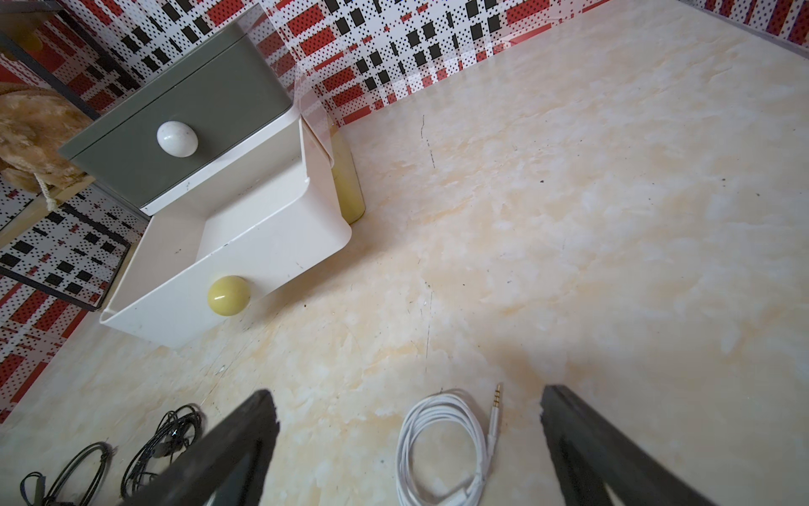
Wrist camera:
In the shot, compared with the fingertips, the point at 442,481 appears lower.
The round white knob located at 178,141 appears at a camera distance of 24.9 cm.
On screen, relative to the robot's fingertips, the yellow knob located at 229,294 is higher.
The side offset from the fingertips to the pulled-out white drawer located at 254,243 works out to 11.7 cm left.
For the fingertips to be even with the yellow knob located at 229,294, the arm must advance 11.3 cm.
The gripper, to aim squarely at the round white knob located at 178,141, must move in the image up.
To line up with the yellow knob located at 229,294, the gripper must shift left.
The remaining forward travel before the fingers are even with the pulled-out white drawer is 13.0 cm.
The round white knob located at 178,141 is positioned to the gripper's left.
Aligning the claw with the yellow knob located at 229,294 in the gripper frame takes 13.6 cm left and 3.6 cm down.
